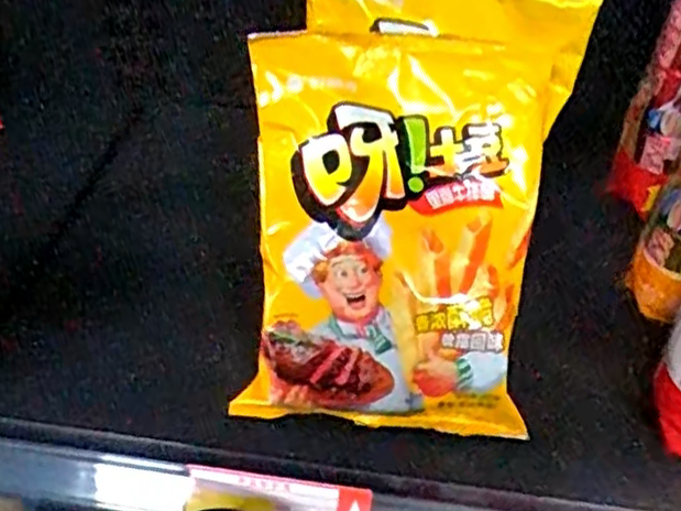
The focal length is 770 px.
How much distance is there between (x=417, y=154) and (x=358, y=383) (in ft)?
0.399

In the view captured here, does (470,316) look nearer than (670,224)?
Yes

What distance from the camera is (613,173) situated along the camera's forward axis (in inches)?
21.94

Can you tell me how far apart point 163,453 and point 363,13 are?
25.4 centimetres

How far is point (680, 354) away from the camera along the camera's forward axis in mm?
386

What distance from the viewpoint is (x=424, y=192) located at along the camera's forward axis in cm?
39.7

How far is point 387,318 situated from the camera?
384mm

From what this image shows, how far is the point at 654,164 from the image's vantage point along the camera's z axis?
520 mm

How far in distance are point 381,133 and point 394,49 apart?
0.155 ft

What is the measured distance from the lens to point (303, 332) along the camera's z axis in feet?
1.275

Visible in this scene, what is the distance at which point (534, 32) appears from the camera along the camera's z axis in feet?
1.315

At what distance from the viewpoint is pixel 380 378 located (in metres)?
0.388

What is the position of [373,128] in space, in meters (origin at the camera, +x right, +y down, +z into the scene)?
(0.017, -0.065, 0.395)

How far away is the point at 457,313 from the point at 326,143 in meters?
0.109

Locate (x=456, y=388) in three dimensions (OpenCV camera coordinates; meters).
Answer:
(0.058, 0.067, 0.389)

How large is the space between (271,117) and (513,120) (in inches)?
4.94

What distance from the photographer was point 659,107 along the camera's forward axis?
506mm

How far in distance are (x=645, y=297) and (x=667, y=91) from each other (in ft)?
0.448

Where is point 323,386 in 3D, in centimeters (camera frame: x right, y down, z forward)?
(-0.8, 6.7, 39.1)

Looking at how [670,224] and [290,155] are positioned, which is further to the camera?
[670,224]
